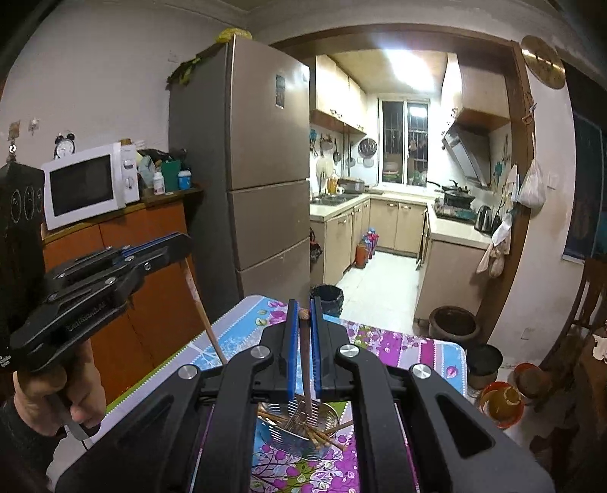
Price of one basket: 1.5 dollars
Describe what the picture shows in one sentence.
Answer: Black grippers are being used over a table with a colourful floral cloth and a basket of sticks, with a tall fridge, a white microwave and a small kitchen in the background.
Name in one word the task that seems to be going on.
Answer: Grasping
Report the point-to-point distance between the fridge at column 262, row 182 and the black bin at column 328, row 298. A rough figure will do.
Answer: Around 4 ft.
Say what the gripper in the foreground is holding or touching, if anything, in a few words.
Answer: A brown wooden stick, possibly a chopstick
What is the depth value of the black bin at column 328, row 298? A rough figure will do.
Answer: Around 6 ft.
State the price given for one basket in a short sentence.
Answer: One basket costs 1.5 dollars.
